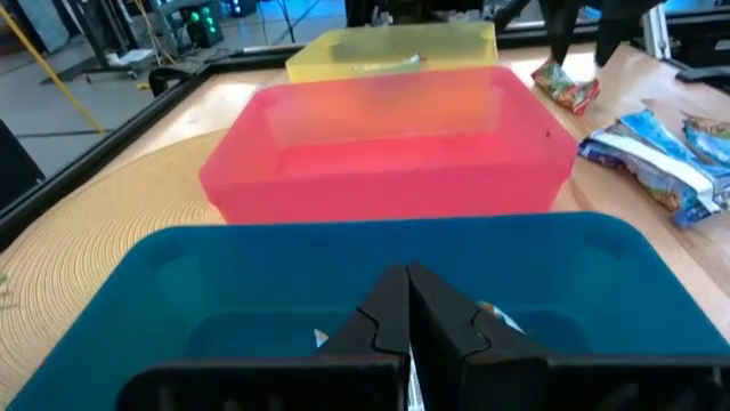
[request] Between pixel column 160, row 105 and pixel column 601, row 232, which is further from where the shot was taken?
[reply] pixel column 160, row 105
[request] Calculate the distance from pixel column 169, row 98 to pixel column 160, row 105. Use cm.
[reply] approximately 3.1 cm
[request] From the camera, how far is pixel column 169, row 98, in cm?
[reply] approximately 56.6 cm
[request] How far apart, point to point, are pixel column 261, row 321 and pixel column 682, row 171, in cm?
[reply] approximately 30.9 cm
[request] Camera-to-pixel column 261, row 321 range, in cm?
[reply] approximately 23.2 cm
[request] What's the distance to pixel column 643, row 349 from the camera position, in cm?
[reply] approximately 15.8 cm
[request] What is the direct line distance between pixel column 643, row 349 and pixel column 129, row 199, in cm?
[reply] approximately 41.9 cm
